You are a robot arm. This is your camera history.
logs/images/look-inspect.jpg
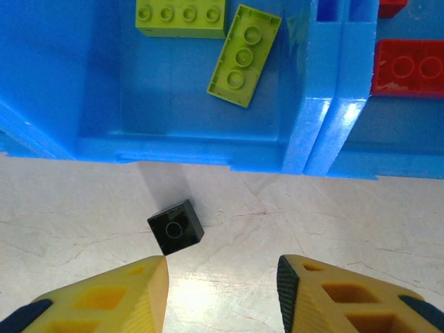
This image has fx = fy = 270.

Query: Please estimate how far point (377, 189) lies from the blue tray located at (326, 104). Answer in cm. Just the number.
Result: 13.7
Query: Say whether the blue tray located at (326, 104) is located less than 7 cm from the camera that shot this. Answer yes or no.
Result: no
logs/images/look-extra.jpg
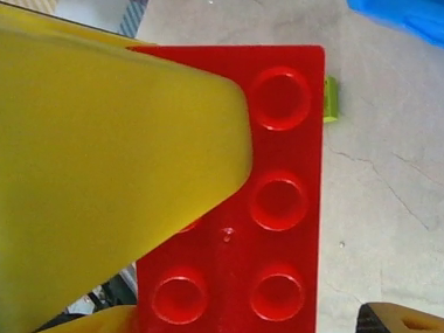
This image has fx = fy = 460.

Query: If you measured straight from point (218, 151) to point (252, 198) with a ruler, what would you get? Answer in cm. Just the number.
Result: 1.2
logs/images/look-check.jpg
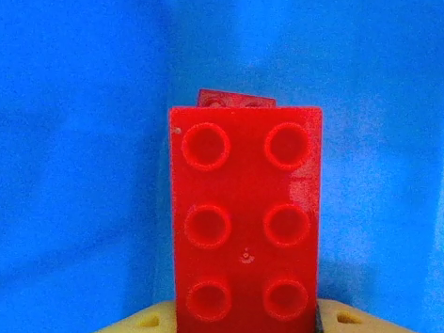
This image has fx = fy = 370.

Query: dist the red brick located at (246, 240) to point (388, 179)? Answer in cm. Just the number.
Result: 11.1
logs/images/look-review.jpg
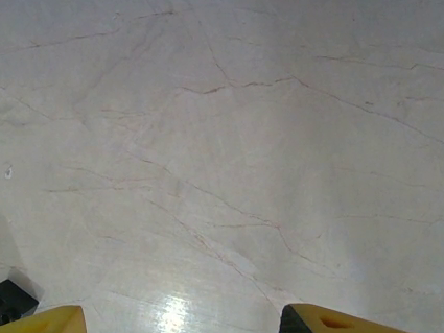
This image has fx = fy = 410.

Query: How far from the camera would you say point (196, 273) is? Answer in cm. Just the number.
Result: 26.1
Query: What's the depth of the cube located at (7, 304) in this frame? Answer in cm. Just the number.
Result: 27.1
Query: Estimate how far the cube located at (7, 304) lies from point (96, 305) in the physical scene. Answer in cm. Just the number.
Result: 6.3
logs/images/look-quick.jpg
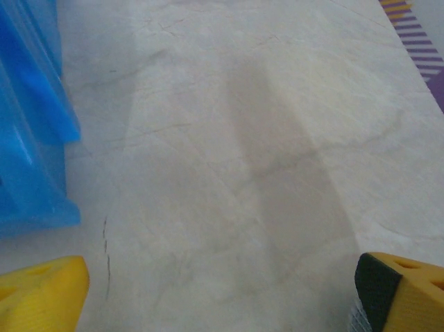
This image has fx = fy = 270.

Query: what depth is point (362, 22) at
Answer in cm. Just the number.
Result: 27.5
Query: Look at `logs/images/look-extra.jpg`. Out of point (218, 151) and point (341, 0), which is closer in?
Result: point (218, 151)
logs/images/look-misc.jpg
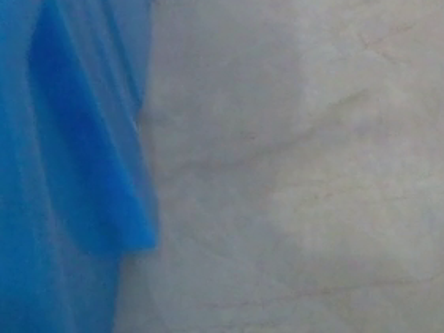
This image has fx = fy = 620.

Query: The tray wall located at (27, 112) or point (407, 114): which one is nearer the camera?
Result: tray wall located at (27, 112)
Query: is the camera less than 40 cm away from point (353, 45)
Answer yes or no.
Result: yes
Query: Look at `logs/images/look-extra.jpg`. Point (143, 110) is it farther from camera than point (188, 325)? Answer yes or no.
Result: no
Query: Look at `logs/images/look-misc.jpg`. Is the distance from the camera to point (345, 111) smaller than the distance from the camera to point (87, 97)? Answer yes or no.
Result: no
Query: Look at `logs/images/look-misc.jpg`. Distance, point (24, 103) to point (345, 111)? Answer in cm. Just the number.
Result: 13.7
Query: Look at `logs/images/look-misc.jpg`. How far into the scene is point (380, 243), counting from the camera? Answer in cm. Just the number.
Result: 18.2
